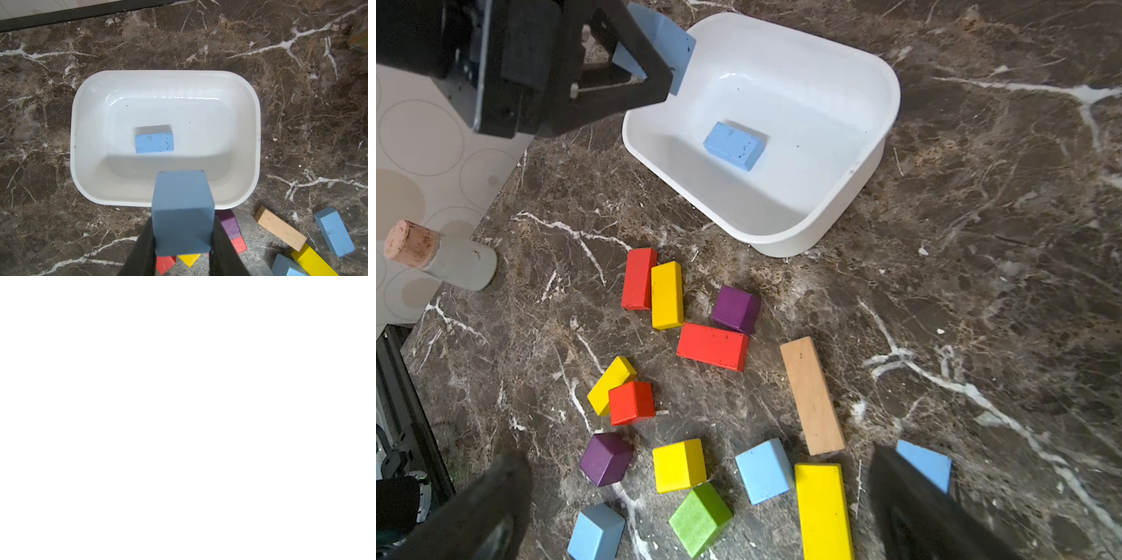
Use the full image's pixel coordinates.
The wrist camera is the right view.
Input: Give your best guess for how wide the corked jar at pixel <442, 255> is.
[A] 5cm [B] 3cm
Output: [A]
Input: What's nearer the camera in this picture, the corked jar at pixel <442, 255> or the purple cube at pixel <735, 309>?
[A] the corked jar [B] the purple cube
Output: [B]
Input: Determine the physical width of the purple cube at pixel <735, 309>.
[A] 7cm [B] 2cm [C] 4cm
Output: [C]
